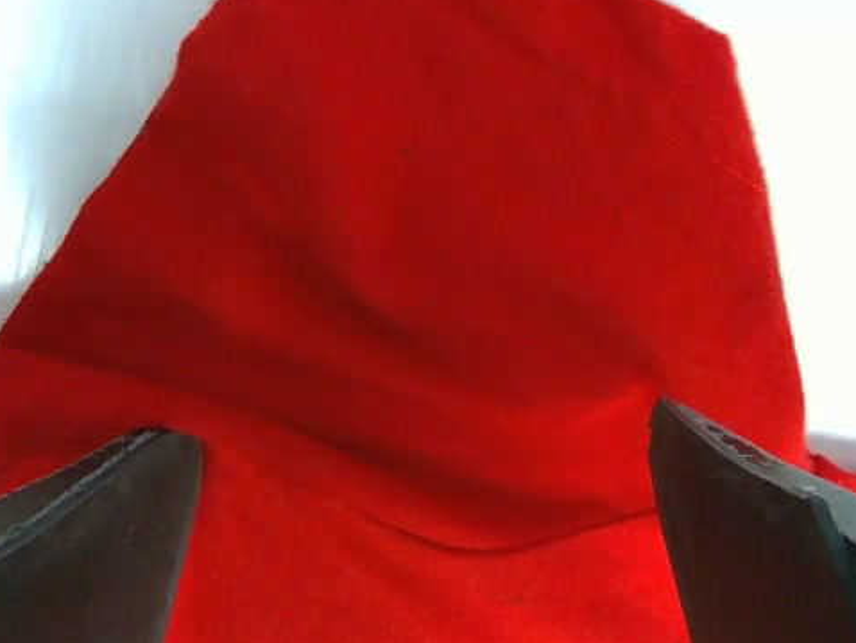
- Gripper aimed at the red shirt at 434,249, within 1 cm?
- no
